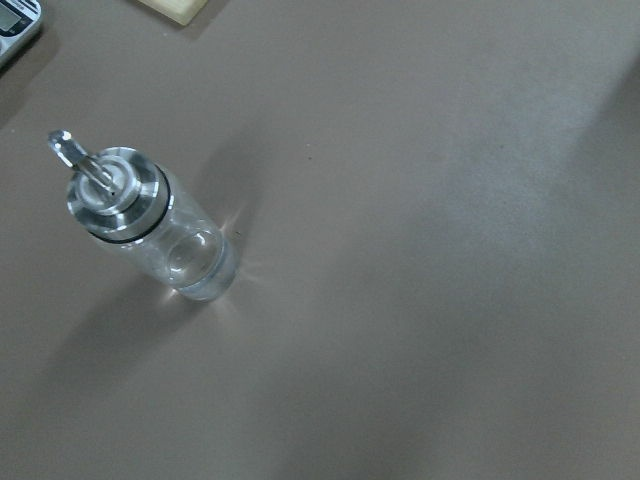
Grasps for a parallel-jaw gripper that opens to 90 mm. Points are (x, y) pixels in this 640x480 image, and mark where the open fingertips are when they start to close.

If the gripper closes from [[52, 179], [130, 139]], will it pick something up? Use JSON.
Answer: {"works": true}

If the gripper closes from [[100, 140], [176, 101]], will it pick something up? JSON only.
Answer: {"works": false, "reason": "finger_hits_object"}

